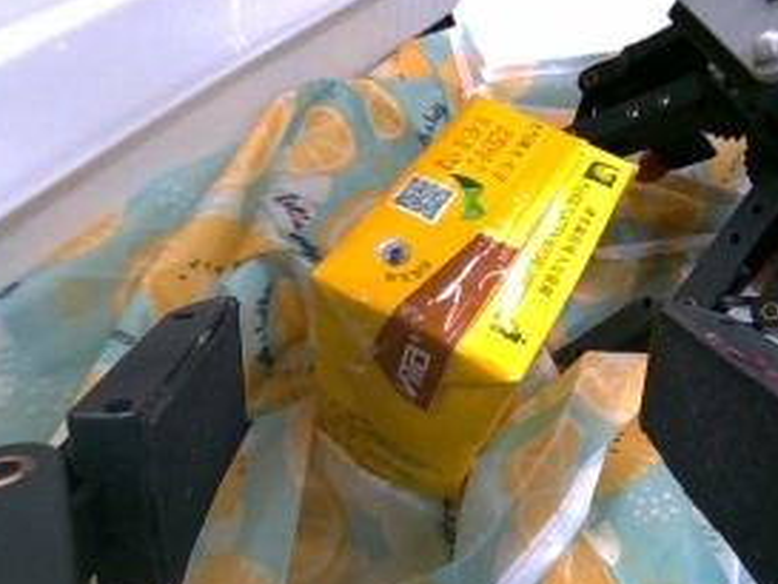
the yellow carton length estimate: 3 inches
